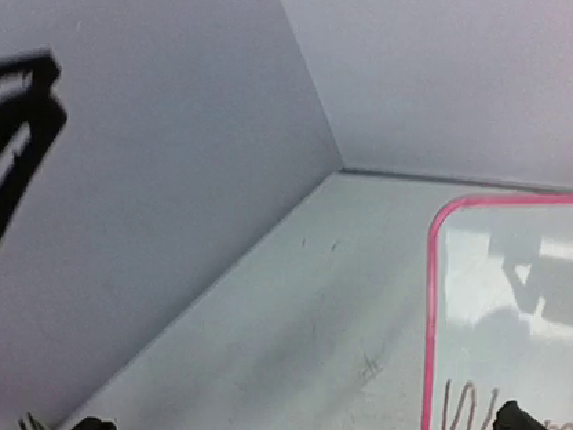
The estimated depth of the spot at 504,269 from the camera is 25.9 centimeters.
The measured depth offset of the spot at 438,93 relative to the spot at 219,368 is 11.4 centimeters.
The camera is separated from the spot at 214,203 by 81.5 centimeters.
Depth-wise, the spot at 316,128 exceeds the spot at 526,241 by 72.5 centimeters.
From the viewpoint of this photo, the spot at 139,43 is 68.5 centimeters away.
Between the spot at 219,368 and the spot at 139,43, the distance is 49.8 centimeters.
